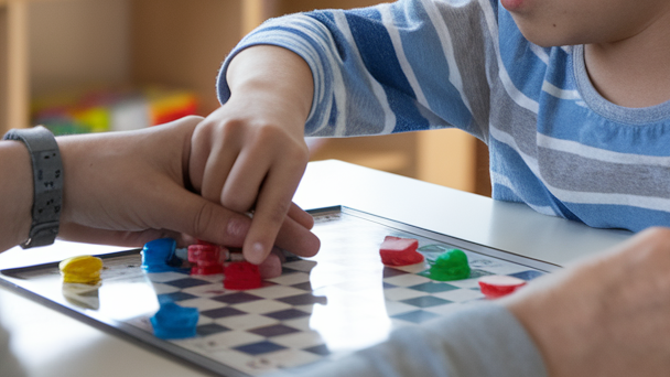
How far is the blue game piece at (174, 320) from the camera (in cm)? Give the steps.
Edge pixels: (149, 320), (198, 320)
True size ≈ 2.5 cm
Apparent size = 198 - 149 = 49 px
Focal length ≈ 1380 px
Depth = focal length * true size / apparent size = 1380 * 2.5 / 49 = 70.4 cm
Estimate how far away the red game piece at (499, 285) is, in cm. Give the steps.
Edge pixels: (480, 288), (526, 281)
True size ≈ 2.7 cm
Apparent size = sqrt((526 - 480)^2 + (288 - 281)^2) = 47 px
Depth = focal length * true size / apparent size = 1380 * 2.7 / 47 = 79.3 cm
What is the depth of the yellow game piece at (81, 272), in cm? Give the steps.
Edge pixels: (59, 266), (102, 265)
True size ≈ 2.6 cm
Apparent size = sqrt((102 - 59)^2 + (266 - 265)^2) = 43 px
Depth = focal length * true size / apparent size = 1380 * 2.6 / 43 = 83.4 cm
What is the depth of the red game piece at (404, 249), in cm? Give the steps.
Edge pixels: (380, 256), (424, 256)
True size ≈ 2.7 cm
Apparent size = 424 - 380 = 44 px
Depth = focal length * true size / apparent size = 1380 * 2.7 / 44 = 84.7 cm
